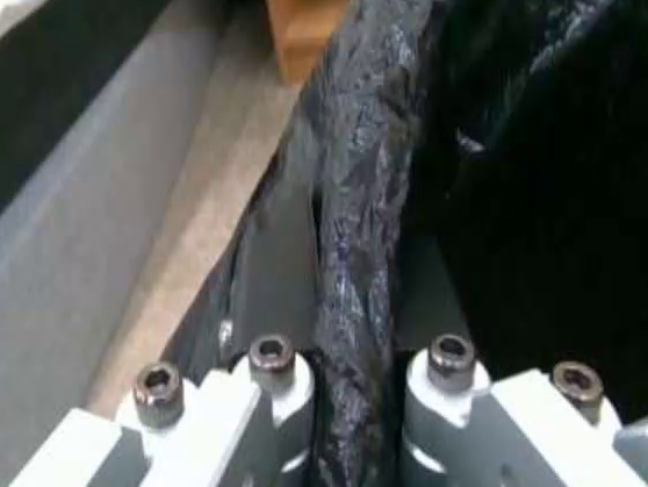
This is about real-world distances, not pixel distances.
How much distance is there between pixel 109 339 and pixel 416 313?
2.120 ft

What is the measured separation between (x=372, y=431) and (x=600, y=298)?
0.149 m

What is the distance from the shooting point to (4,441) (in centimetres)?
52.8

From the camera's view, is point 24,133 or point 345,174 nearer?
point 345,174

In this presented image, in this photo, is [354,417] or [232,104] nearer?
[354,417]

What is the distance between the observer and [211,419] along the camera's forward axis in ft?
0.266

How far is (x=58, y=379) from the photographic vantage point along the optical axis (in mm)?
595

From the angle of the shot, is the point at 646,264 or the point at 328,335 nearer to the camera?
the point at 328,335

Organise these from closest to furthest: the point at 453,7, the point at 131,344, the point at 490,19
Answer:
the point at 453,7 → the point at 490,19 → the point at 131,344

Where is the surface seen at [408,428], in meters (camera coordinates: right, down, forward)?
(0.014, 0.023, 0.096)

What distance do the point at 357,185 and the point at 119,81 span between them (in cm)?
68.7

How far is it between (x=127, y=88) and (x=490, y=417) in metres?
0.729

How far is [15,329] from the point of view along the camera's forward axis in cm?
54.2

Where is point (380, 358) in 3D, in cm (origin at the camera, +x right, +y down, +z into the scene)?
(0.9, 1.4, 9.5)

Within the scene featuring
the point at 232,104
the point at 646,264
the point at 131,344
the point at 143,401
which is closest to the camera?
the point at 143,401

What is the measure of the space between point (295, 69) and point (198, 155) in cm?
21.0

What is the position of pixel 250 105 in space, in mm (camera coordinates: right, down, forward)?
(-129, -181, 984)

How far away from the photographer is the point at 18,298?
1.785ft

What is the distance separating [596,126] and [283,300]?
119 millimetres

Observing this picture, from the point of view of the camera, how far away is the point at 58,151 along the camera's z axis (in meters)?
0.614

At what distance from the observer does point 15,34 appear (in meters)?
0.534

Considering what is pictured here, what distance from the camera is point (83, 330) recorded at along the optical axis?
63.3cm

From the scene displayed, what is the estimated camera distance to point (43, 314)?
57.7 centimetres
